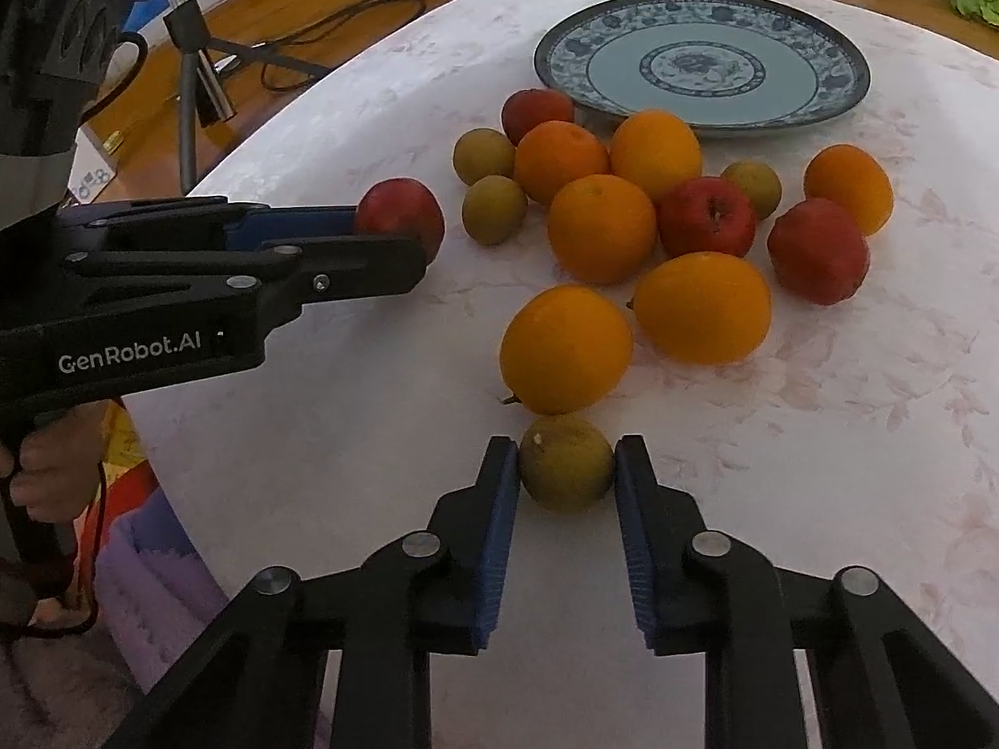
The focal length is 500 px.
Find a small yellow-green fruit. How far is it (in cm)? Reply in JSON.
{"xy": [566, 457], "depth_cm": 11.1}
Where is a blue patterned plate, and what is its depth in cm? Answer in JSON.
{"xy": [739, 65], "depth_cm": 22.8}
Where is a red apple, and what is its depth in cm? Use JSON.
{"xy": [708, 213], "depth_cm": 14.0}
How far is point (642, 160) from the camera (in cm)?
16.1
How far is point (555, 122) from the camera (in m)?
0.174
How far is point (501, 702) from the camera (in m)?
0.098
